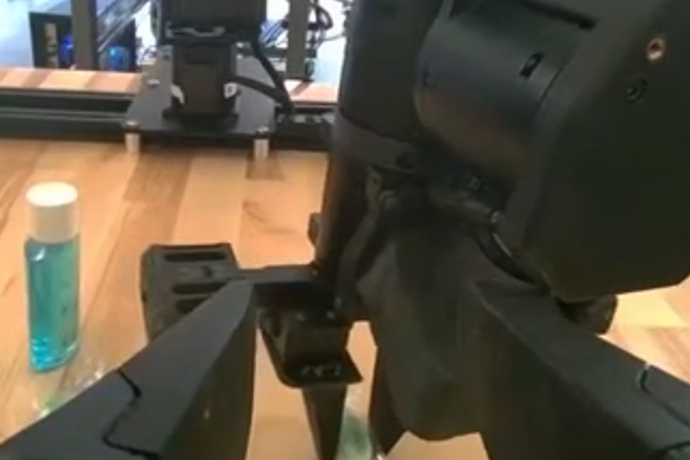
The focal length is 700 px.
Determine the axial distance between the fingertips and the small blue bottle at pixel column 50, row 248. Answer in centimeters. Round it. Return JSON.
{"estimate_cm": 19}
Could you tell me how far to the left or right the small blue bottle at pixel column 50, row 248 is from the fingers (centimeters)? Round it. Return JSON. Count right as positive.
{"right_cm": -12}
